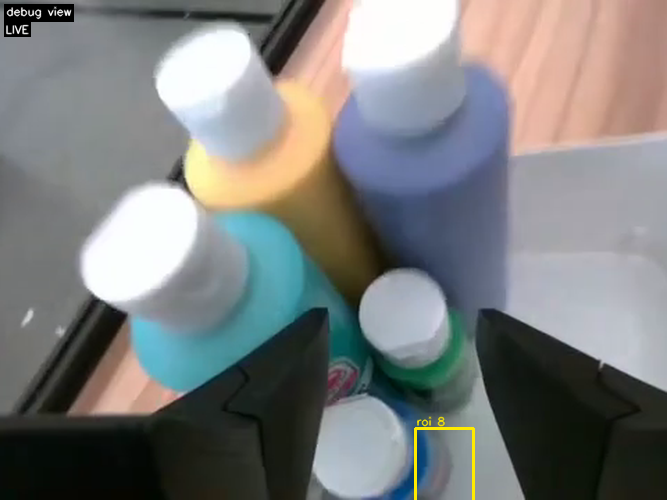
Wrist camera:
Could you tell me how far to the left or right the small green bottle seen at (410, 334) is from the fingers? right 0.1 inches
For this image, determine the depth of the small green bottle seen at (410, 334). 5.1 inches
